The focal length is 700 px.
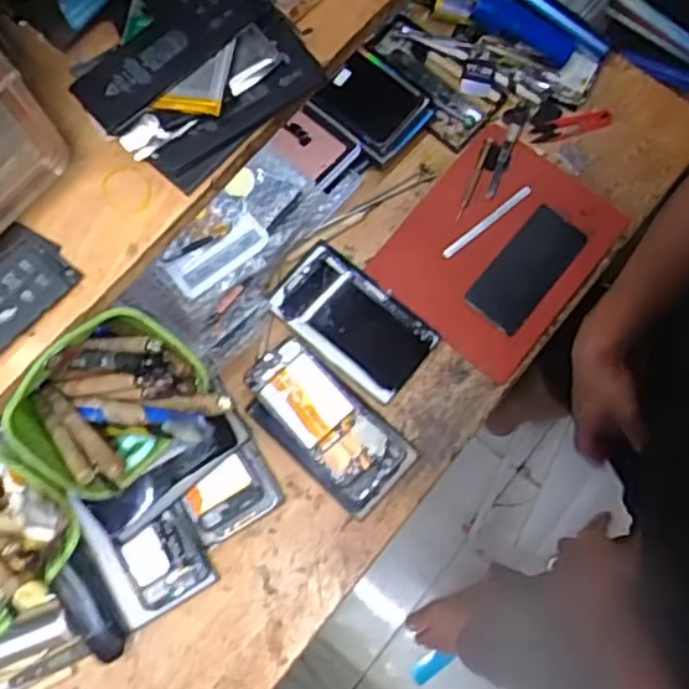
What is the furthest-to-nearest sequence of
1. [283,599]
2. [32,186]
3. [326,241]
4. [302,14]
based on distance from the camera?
[326,241]
[283,599]
[302,14]
[32,186]

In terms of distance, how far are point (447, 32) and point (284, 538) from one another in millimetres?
600

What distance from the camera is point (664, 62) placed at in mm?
787

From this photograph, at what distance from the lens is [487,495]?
134.2 cm

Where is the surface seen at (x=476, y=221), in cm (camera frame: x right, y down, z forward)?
(14.8, -13.8, 78.8)

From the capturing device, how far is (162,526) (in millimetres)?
711

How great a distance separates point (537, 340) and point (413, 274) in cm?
15.1

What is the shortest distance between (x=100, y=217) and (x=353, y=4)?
19.9 centimetres

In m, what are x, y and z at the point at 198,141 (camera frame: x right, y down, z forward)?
(-0.082, -0.114, 0.397)

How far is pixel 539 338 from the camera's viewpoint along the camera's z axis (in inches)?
29.88

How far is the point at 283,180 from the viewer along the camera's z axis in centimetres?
66.9

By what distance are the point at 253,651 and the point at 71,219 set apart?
19.15 inches

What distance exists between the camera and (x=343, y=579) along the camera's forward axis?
71.0 cm

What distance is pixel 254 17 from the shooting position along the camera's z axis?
392mm

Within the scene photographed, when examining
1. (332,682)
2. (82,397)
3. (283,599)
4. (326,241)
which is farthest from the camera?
(332,682)

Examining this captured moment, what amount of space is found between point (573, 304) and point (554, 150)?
179mm

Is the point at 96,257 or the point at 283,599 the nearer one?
the point at 96,257

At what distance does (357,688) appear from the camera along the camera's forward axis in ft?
4.212

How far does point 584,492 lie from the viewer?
90.7 centimetres

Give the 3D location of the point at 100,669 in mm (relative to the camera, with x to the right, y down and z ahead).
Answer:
(-240, 321, 694)

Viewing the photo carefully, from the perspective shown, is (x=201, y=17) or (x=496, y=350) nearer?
(x=201, y=17)

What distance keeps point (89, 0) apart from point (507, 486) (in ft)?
3.769

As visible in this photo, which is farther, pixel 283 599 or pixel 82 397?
pixel 283 599
